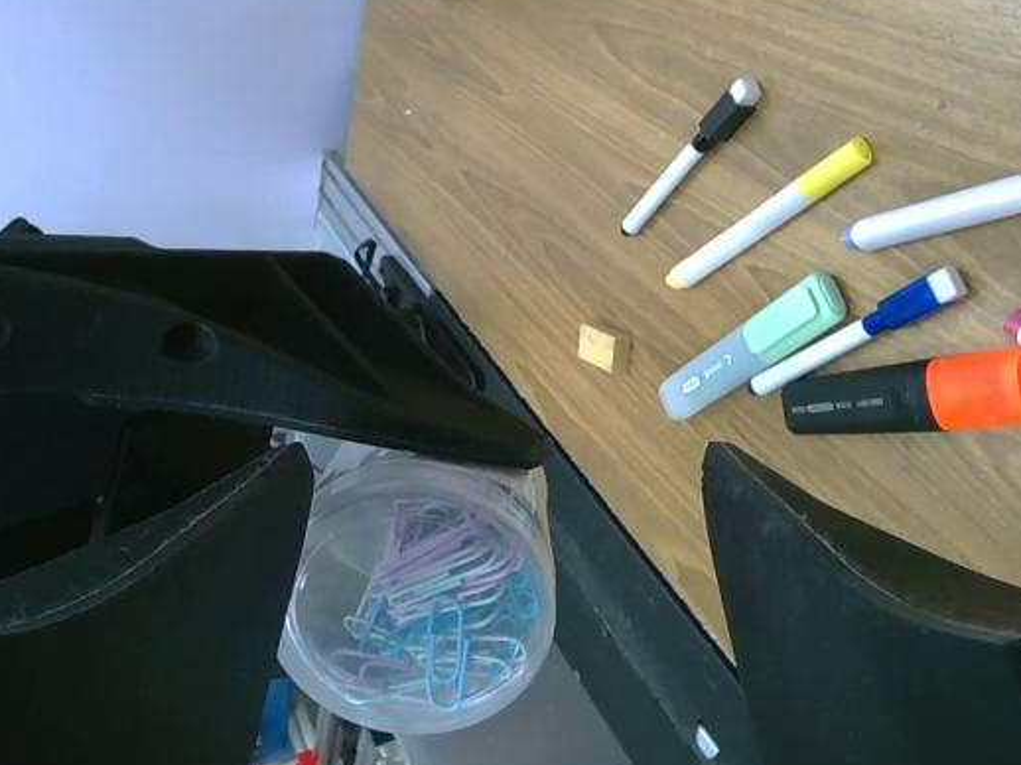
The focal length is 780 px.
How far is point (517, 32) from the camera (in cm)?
51.0
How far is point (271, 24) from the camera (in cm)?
74.0
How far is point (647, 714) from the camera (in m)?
0.472
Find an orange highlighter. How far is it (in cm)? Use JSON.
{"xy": [978, 391], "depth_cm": 26.8}
